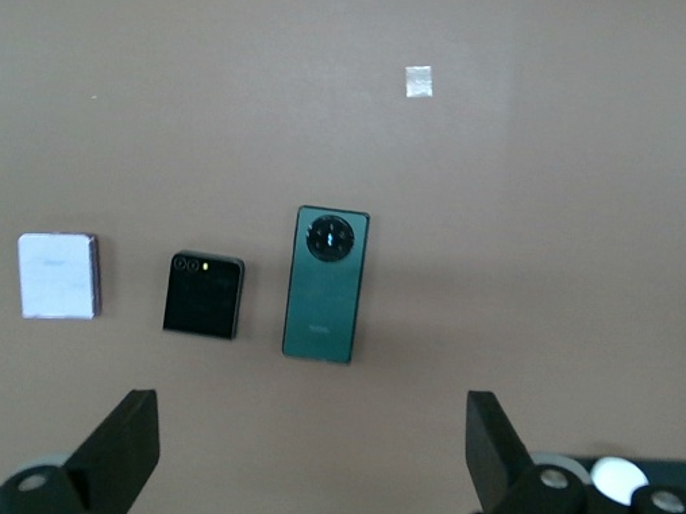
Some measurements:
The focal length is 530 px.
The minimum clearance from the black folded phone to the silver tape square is 0.233 meters.
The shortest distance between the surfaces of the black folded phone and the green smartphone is 0.045 meters.
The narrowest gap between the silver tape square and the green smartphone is 0.122 meters.
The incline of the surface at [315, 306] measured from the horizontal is 2°.
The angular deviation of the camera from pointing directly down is 11°.
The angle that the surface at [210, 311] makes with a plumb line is 89°.
